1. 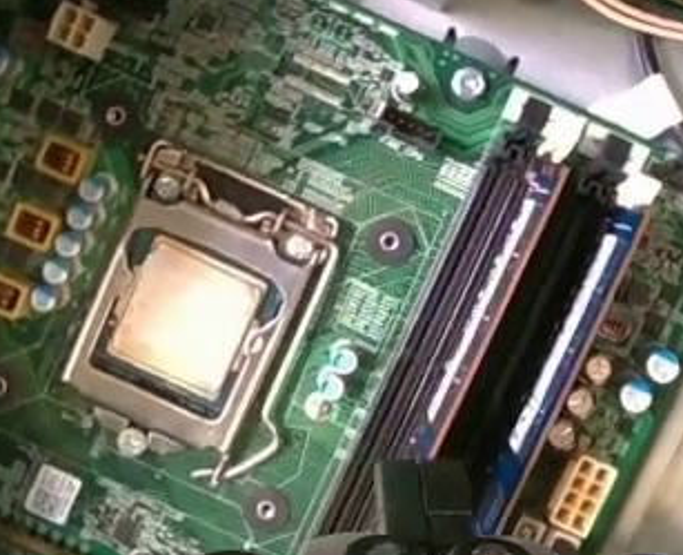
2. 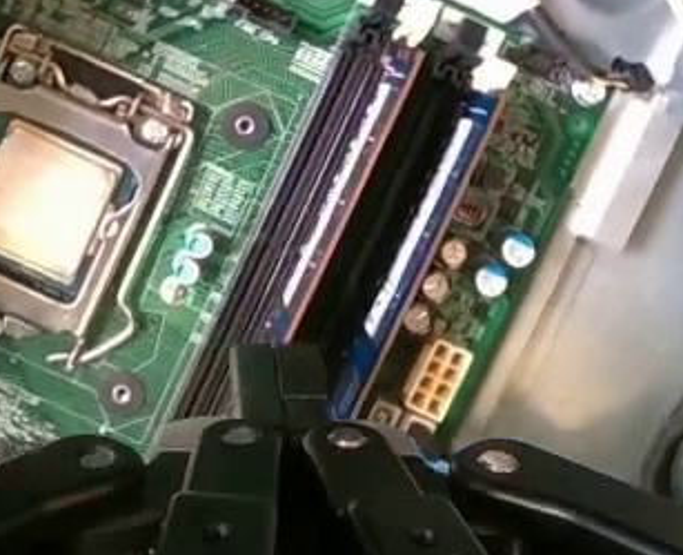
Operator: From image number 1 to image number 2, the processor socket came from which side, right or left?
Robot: right
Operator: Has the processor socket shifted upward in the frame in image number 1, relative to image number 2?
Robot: no
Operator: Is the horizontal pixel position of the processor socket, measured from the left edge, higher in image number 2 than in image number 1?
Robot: no
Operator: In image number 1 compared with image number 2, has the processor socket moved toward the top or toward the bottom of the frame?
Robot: toward the bottom
